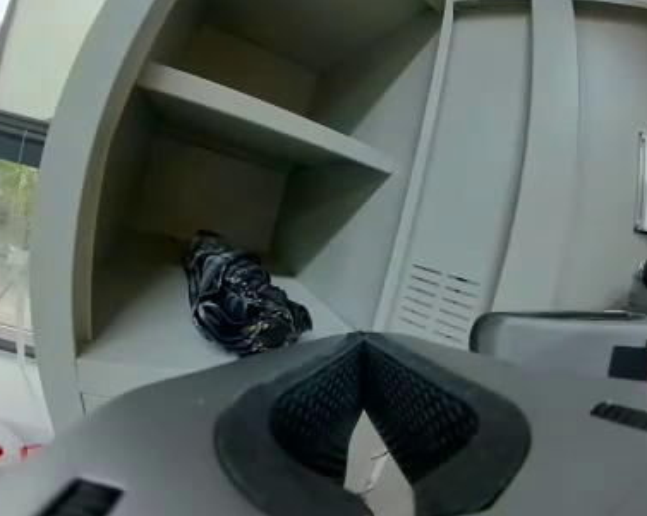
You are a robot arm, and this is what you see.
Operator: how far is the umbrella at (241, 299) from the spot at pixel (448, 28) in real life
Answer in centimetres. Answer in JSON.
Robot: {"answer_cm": 34.9}
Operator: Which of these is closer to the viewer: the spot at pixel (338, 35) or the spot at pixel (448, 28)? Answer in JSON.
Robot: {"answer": "spot at pixel (448, 28)"}
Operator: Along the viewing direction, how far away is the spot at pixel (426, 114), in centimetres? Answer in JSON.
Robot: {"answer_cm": 22.0}
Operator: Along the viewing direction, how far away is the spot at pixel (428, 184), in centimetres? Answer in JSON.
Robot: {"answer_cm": 24.1}
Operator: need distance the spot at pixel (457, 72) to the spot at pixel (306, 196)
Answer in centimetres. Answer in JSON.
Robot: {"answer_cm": 31.5}
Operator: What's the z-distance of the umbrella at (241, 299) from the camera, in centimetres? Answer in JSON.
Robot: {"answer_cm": 20.1}
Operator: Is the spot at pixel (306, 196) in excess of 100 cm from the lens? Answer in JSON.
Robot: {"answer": false}
